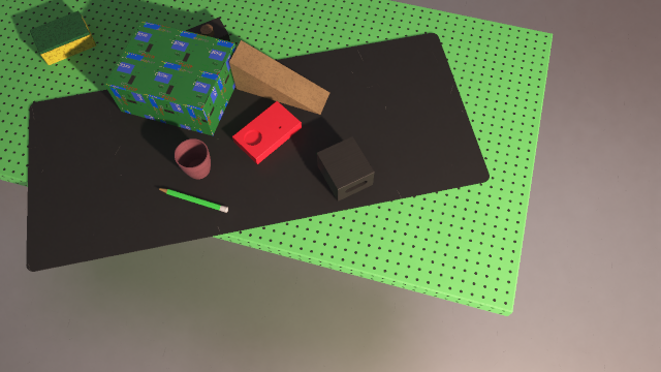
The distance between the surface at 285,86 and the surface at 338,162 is 166 millimetres.
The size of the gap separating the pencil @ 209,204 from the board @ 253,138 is 83 millimetres.
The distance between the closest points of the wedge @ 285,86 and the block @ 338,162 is 81 millimetres.
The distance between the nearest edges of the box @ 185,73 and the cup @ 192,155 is 36 millimetres.
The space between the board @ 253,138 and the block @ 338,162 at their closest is 67 millimetres.
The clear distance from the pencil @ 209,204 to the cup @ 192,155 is 27 millimetres.
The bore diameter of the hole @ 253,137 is 28 millimetres.
